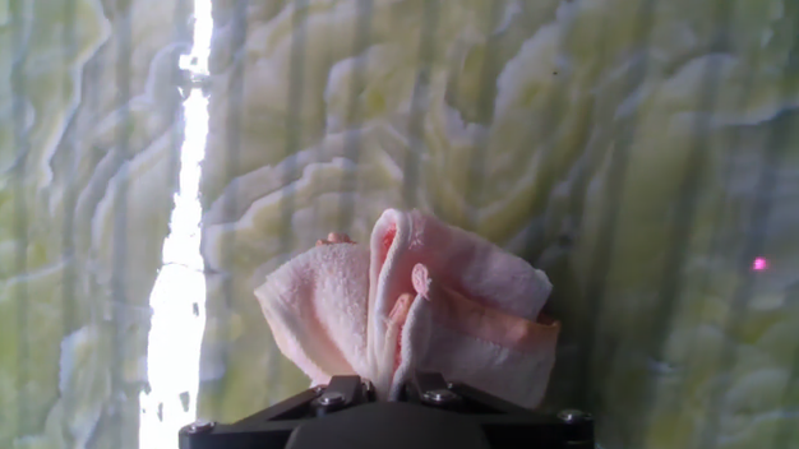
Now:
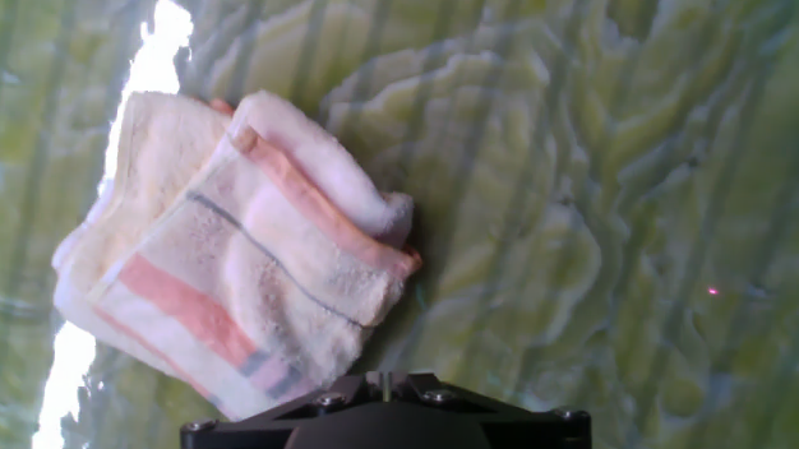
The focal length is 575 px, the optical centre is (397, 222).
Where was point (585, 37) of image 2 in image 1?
[430, 130]
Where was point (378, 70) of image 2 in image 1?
[240, 191]
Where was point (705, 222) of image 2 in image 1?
[588, 299]
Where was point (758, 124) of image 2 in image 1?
[628, 191]
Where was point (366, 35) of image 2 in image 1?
[224, 159]
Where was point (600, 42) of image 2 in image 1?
[446, 132]
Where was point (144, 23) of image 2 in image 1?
[35, 178]
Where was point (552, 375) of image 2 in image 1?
out of view
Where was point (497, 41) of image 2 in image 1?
[345, 146]
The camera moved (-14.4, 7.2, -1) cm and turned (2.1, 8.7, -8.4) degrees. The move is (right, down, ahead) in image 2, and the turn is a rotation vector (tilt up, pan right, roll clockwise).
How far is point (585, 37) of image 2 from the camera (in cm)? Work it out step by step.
Same point in image 1: (430, 130)
Lens distortion: small
Corrected for the turn = (430, 130) rotated by (-2.1, -8.7, 8.4) degrees = (354, 151)
Shift in x = 354 - 585 = -231 px
Pixels from centre = 354 - 397 = -43 px
Depth = (focal length * move right - pixels from centre * move ahead) / shift = (575 * (-14.4) - (-43) * (-1)) / (-231) = (-8280 - 43) / (-231) = -8323 / (-231) = 36.0 cm
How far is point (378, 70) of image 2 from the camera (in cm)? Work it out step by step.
Same point in image 1: (240, 191)
Lens distortion: small
Corrected for the turn = (240, 191) rotated by (-2.1, -8.7, 8.4) degrees = (147, 181)
Shift in x = 147 - 378 = -231 px
Pixels from centre = 147 - 397 = -250 px
Depth = (focal length * move right - pixels from centre * move ahead) / shift = (575 * (-14.4) - (-250) * (-1)) / (-231) = (-8280 - 250) / (-231) = -8530 / (-231) = 36.9 cm
